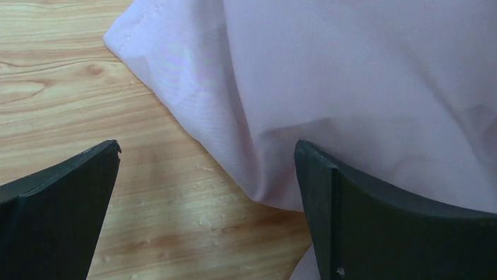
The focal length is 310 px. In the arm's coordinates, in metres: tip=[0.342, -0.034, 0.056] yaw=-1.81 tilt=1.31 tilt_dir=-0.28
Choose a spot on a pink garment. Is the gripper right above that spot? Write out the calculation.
Pink garment: pixel (359, 55)
Going straight down, the gripper lands at: (196, 169)
Error right in the image: about 0.063 m
Error up in the image: about 0.034 m
Image right, in the arm's axes = (cos(yaw), sin(yaw)) = (cos(-1.81), sin(-1.81)) = (-0.237, -0.972)
Image up, in the arm's axes = (-sin(yaw), cos(yaw)) = (0.972, -0.237)
Move = error right * image right + error up * image up = 0.063 * (-0.237, -0.972) + 0.034 * (0.972, -0.237) = (0.018, -0.069) m
Target = tip + move = (0.342, -0.034) + (0.018, -0.069) = (0.360, -0.103) m
Length of the move = sqrt(0.018^2 + (-0.069)^2) = 0.071 m
Lined up (within 0.02 m)? 0.071 >= 0.02, so no
